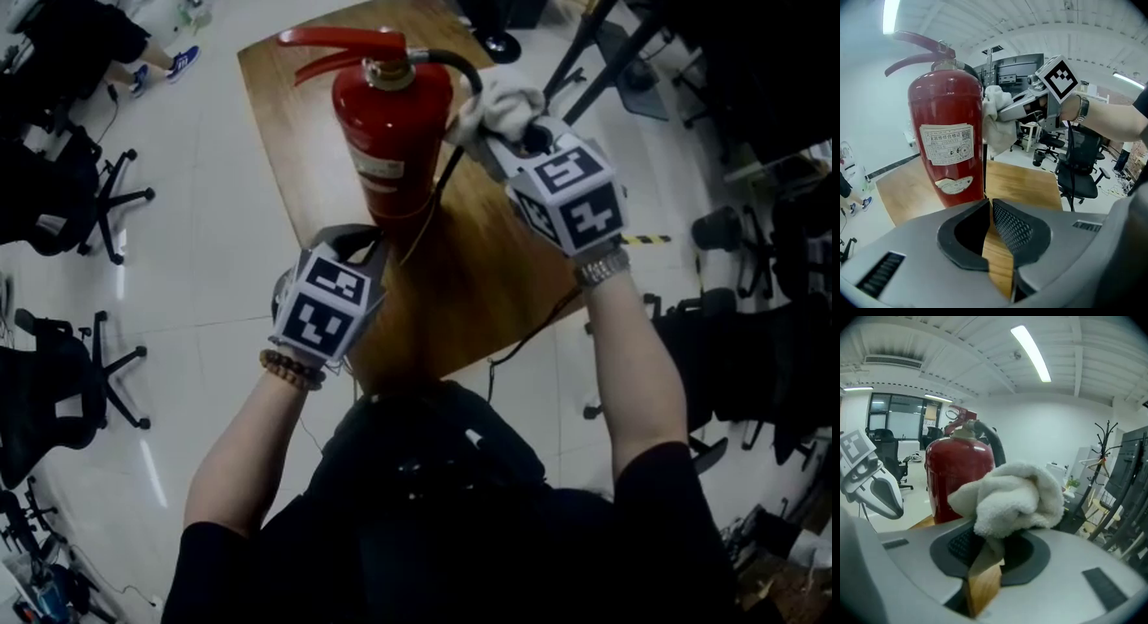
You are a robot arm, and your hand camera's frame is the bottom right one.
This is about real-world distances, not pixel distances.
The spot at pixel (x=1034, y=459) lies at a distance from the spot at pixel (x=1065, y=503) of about 49.5 inches.
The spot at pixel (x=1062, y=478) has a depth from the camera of 44.0 inches.
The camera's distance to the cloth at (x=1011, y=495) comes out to 2.8 inches.
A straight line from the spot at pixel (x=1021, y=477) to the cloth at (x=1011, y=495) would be 0.8 inches long.
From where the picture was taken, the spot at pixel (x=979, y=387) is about 100.7 inches away.
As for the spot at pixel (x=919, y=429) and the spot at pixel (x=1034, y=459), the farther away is the spot at pixel (x=919, y=429).
